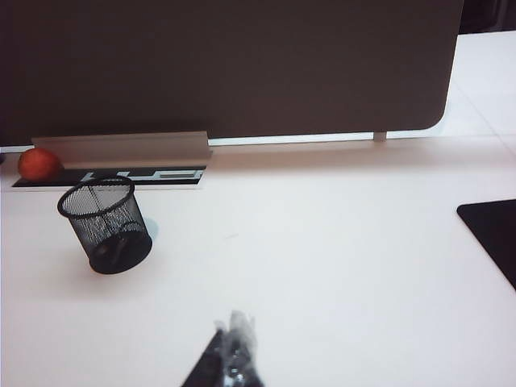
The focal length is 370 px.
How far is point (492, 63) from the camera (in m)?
0.969
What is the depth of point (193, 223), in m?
0.547
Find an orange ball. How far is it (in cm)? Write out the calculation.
Pixel: (38, 164)
Endpoints: (40, 148), (40, 181)
Size in pixels = 181 - 148 = 33 px
Actual size ≈ 6.2 cm
Distance from the camera = focal length * actual size / size in pixels = 370 * 6.2 / 33 = 69.5 cm
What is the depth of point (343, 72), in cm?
61.3
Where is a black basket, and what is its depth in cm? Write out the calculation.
Pixel: (110, 249)
Endpoints: (87, 181), (135, 265)
Size in pixels = sqrt((135 - 87)^2 + (265 - 181)^2) = 97 px
Actual size ≈ 12.7 cm
Distance from the camera = focal length * actual size / size in pixels = 370 * 12.7 / 97 = 48.4 cm
